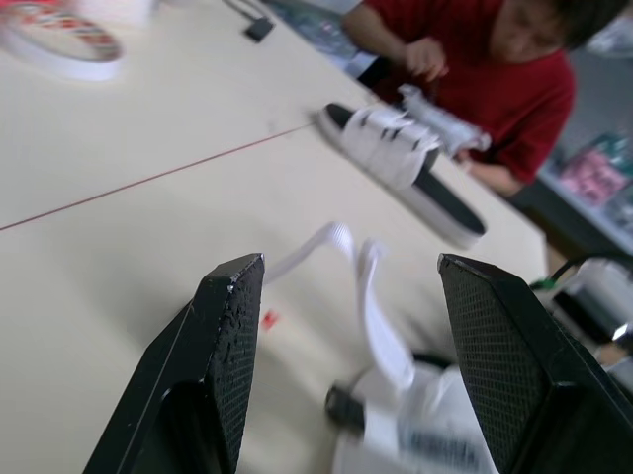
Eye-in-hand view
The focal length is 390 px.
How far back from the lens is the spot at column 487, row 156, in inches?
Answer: 39.9 in.
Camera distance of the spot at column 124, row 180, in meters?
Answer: It's about 0.272 m away.
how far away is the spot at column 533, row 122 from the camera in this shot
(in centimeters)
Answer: 95.4 cm from the camera.
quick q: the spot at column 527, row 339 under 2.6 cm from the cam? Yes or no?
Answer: no
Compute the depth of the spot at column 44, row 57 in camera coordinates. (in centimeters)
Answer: 31.6 cm, roughly.
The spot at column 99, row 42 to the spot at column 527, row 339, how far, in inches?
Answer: Roughly 17.2 in in a straight line.
